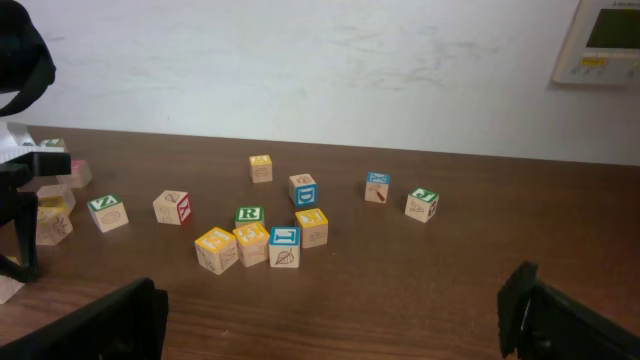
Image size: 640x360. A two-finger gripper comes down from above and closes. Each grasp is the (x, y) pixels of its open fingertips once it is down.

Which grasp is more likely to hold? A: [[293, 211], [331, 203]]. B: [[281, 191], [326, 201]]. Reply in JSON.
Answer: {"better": "B", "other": "misses"}

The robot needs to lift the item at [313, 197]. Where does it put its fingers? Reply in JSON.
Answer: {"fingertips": [[284, 199], [320, 192]]}

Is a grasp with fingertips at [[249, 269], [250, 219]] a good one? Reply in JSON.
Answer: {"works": true}

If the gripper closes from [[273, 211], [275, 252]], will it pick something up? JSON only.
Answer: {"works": false, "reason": "finger_hits_object"}

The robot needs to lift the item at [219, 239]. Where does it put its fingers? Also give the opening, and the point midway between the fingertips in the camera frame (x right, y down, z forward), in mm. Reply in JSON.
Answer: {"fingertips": [[234, 271], [268, 222]], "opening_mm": 87, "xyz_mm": [-71, 73, 362]}

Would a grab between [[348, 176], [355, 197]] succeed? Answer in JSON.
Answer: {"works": false, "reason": "misses"}

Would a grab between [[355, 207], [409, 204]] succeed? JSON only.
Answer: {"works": false, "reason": "misses"}

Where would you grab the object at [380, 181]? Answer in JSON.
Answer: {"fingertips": [[349, 191], [400, 190]]}

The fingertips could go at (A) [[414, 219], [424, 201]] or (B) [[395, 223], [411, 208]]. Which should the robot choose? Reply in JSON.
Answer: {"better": "A", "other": "finger_hits_object"}

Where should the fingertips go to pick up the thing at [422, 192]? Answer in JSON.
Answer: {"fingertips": [[389, 209], [452, 213]]}

